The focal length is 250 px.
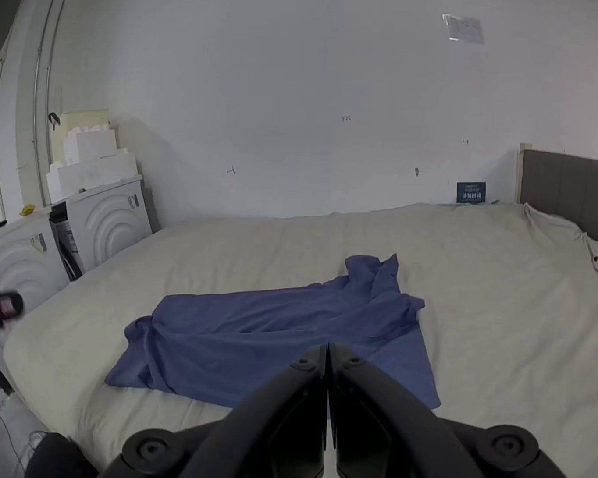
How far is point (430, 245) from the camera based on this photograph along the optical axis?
0.699 meters

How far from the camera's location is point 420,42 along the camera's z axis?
887mm

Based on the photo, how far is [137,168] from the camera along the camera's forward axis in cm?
146.3

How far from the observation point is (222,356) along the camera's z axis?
15.60 inches

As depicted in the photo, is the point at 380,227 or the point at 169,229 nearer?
the point at 380,227

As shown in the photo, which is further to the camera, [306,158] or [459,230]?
[306,158]

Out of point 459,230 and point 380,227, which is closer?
point 459,230

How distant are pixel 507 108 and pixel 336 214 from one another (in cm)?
111.6

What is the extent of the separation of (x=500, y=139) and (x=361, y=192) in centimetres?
83.7

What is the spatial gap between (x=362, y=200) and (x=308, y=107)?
550 mm

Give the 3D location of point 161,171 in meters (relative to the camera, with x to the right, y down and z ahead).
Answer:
(-0.896, -0.428, 1.433)

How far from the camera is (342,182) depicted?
123.5 cm

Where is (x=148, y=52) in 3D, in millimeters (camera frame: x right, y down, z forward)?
(-1041, -1208, 1160)

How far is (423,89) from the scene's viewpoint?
3.213 ft

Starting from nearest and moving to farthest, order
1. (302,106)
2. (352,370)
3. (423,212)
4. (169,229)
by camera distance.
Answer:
(352,370)
(423,212)
(302,106)
(169,229)

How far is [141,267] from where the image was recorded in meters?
0.839

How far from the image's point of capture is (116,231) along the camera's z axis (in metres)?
1.161

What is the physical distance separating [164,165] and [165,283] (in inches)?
40.56

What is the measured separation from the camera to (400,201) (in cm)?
120.3

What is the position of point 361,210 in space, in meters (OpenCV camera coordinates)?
(0.325, -0.147, 1.263)

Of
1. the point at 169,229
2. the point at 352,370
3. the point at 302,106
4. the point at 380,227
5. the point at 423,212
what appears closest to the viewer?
the point at 352,370

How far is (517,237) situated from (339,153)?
88.4cm

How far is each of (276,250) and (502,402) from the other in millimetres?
739
